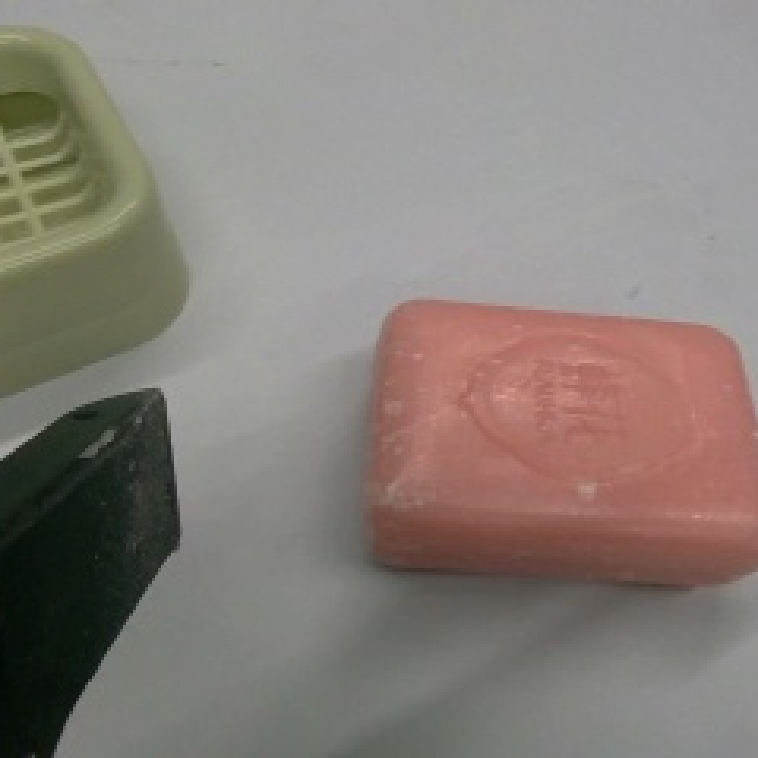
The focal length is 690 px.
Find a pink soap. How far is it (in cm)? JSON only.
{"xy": [570, 465], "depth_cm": 12.1}
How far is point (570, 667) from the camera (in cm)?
13.1
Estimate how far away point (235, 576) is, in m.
0.134
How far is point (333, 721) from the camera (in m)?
0.122
